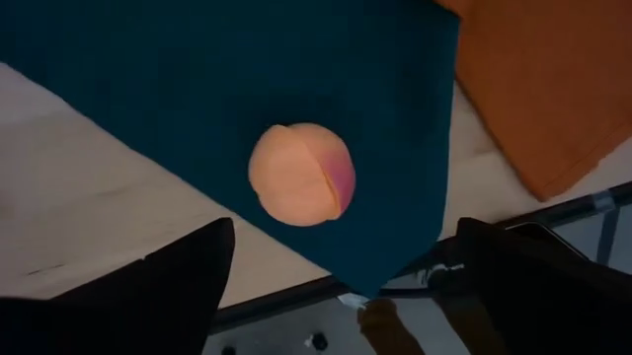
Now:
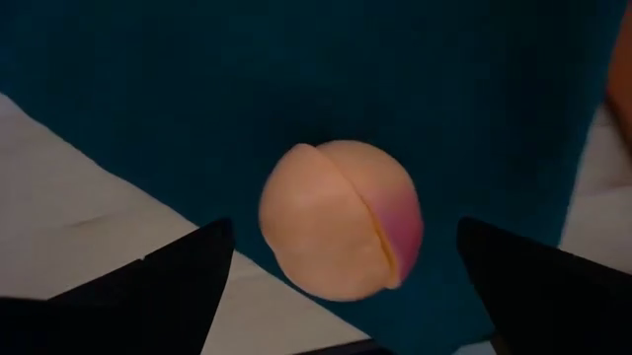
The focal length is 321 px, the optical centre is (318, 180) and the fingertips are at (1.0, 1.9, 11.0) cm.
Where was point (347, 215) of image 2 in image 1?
[305, 166]
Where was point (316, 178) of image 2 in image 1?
[285, 144]
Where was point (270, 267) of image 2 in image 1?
[252, 217]
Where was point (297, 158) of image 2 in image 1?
[274, 133]
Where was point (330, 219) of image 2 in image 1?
[294, 167]
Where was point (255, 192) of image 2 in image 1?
[245, 159]
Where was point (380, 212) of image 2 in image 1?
[326, 163]
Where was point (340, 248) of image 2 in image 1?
[300, 185]
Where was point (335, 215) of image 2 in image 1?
[297, 164]
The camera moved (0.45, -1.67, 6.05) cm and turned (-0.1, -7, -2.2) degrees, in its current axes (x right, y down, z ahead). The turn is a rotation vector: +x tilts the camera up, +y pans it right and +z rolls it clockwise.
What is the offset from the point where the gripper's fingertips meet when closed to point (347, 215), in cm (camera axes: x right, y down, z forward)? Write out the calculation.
In image 1: (305, 166)
Lens distortion: small
With the camera's turn undone = (305, 166) rotated by (0.1, 7, 2.2) degrees = (345, 166)
Shift in y = 166 - 215 = -49 px
Pixels from centre = 166 - 180 = -14 px
Depth = (focal length × move down - pixels from centre × move ahead) / shift = (321 × (-1.67) - (-14) × 6.05) / (-49) = (-536.07 - (-84.7)) / (-49) = -451.37 / (-49) = 9.2 cm
Right of the camera = (x - centre x) × depth / focal length = (347 - 318) × 9.2 / 321 = 0.8 cm
Down from the camera = (y - centre y) × depth / focal length = (215 - 180) × 9.2 / 321 = 1.0 cm
From the fingertips = (right, down, depth) - fingertips = (0.8, 1.0, 9.2) - (1.0, 1.9, 11.0) = (-0.2, -0.9, -1.8) cm
Is that point where the fingertips would close? maybe
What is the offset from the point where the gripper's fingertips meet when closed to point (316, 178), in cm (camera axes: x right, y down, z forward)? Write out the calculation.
In image 1: (285, 144)
Lens distortion: small
With the camera's turn undone = (285, 144) rotated by (0.1, 7, 2.2) degrees = (326, 143)
Shift in y = 143 - 178 = -35 px
Pixels from centre = 143 - 180 = -37 px
Depth = (focal length × move down - pixels from centre × move ahead) / shift = (321 × (-1.67) - (-37) × 6.05) / (-35) = (-536.07 - (-223.85)) / (-35) = -312.22 / (-35) = 8.9 cm
Right of the camera = (x - centre x) × depth / focal length = (316 - 318) × 8.9 / 321 = -0.1 cm
Down from the camera = (y - centre y) × depth / focal length = (178 - 180) × 8.9 / 321 = -0.1 cm
From the fingertips = (right, down, depth) - fingertips = (-0.1, -0.1, 8.9) - (1.0, 1.9, 11.0) = (-1.1, -2.0, -2.1) cm
Is that point where the fingertips would close? no
